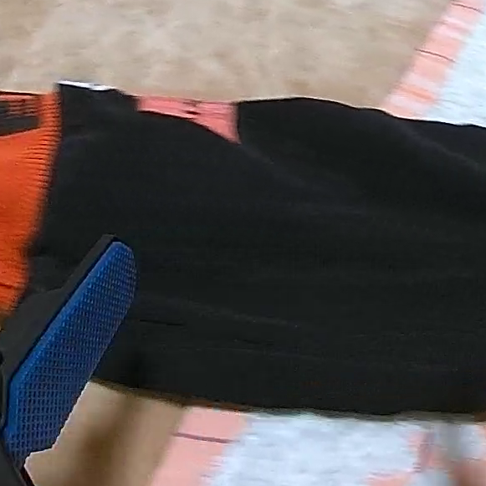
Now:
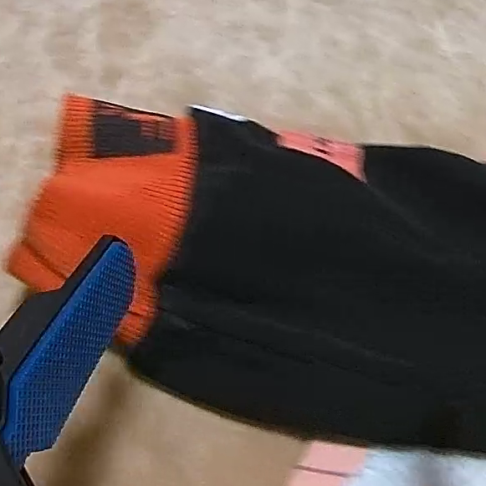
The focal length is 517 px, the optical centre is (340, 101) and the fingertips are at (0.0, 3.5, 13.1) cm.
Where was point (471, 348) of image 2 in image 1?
[356, 302]
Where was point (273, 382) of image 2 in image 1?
[143, 347]
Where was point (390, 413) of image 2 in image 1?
[266, 375]
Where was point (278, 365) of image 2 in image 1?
[147, 330]
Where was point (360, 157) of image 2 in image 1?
[232, 115]
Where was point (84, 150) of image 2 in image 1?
out of view
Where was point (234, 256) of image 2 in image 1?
[96, 223]
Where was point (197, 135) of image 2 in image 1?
[60, 108]
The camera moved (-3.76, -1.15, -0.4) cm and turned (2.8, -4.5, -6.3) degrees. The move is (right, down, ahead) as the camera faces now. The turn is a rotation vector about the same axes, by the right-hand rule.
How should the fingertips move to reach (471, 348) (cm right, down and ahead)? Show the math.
In image 1: (356, 302)
Lens distortion: too large to triangulate
Estimated depth ~ 16.7 cm
Right of the camera ~ 4.7 cm
Down from the camera ~ 8.9 cm
From the fingertips = (right, down, depth) - fingertips = (4.7, 8.9, 16.7) - (0.0, 3.5, 13.1) = (4.7, 5.4, 3.6) cm
Would closing now pinch that exact spot? no
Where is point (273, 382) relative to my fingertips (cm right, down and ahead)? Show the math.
In image 1: (143, 347)
Lens distortion: too large to triangulate
Estimated depth ~ 14.5 cm
Right of the camera ~ -2.1 cm
Down from the camera ~ 8.9 cm
From the fingertips = (right, down, depth) - fingertips = (-2.1, 8.9, 14.5) - (0.0, 3.5, 13.1) = (-2.1, 5.4, 1.4) cm
Would closing now pinch that exact spot? no
